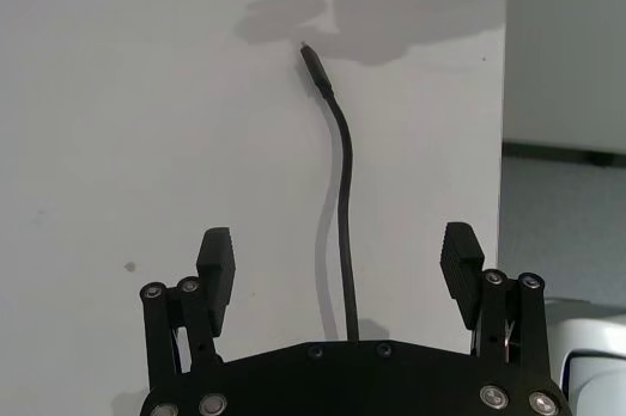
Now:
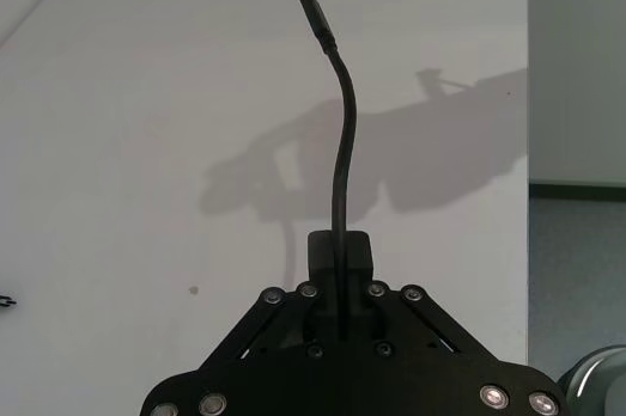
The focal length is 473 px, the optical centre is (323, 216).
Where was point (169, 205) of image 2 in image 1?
[99, 163]
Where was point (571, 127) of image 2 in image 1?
[521, 85]
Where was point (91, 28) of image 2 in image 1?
out of view
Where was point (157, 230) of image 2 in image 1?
[85, 192]
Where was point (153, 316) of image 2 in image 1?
[81, 293]
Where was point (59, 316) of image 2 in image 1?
out of view
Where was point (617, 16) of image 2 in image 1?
out of view
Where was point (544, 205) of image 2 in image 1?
hidden
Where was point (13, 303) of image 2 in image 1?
out of view
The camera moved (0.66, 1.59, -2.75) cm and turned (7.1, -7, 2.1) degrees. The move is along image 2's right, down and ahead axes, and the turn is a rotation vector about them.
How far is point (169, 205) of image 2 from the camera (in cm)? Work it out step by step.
In image 1: (99, 163)
Lens distortion: small
With the camera's turn undone = (99, 163) rotated by (-7.1, 7, -2.1) degrees = (167, 230)
Disparity in y = 230 − 205 = 25 px
Pixels from centre = 230 − 216 = 14 px
Depth = (focal length × move down − pixels from centre × move ahead) ÷ disparity = (473 × 1.59 − 14 × (-2.75)) ÷ 25 = (752.07 − (-38.5)) ÷ 25 = 790.57 ÷ 25 = 31.6 cm
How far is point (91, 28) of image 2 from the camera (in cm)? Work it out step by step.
In image 1: out of view, so can't triangulate
Depth by eye ≈ 49.3 cm
